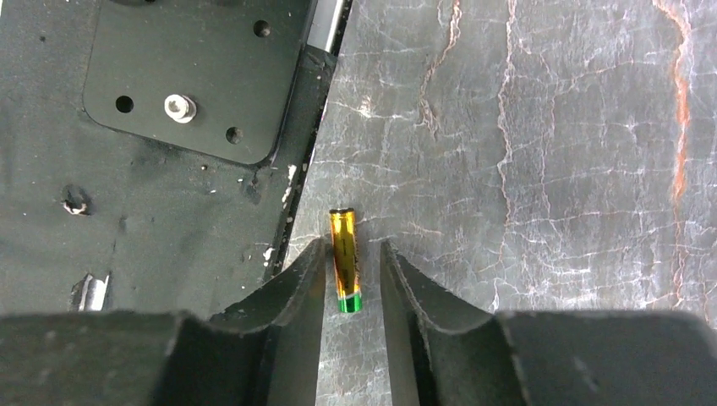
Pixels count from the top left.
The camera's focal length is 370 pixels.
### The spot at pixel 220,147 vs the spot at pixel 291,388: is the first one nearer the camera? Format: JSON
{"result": false}

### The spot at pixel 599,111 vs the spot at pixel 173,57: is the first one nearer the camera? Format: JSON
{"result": false}

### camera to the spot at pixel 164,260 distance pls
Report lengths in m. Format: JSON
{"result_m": 0.146}

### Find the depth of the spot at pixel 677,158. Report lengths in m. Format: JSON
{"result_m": 0.165}

